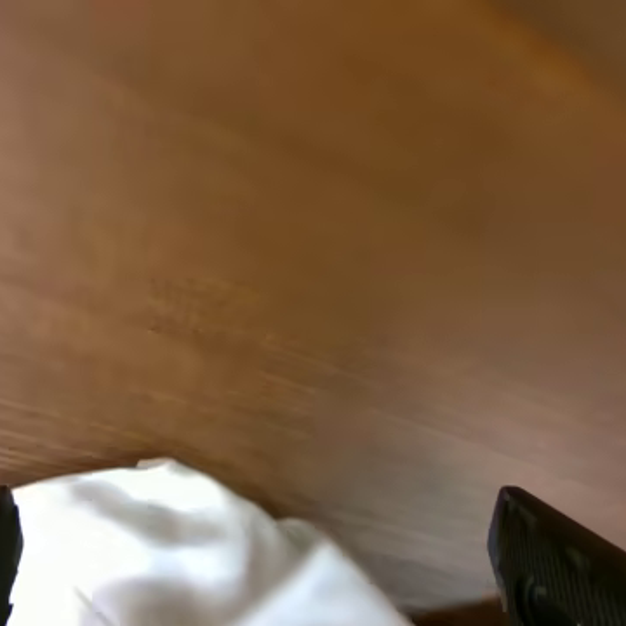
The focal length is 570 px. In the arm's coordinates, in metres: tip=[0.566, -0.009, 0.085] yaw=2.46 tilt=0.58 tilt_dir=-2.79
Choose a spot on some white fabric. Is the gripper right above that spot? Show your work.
White fabric: pixel (152, 550)
Spot straight below the gripper: (165, 428)
Offset right in the image ≈ -0.003 m
Offset up in the image ≈ -0.039 m
Image right, in the arm's axes = (cos(yaw), sin(yaw)) = (cos(2.46), sin(2.46)) = (-0.777, 0.630)
Image up, in the arm's axes = (-sin(yaw), cos(yaw)) = (-0.630, -0.777)
Move = offset right × image right + offset up × image up = -0.003 × (-0.777, 0.630) + (-0.039) × (-0.630, -0.777) = (0.027, 0.028) m
New position = tip + move = (0.566, -0.009) + (0.027, 0.028) = (0.593, 0.019) m
Length of the move = √(0.027² + 0.028²) = 0.039 m
Lined up (within 0.02 m)? 0.039 ≥ 0.02, so no
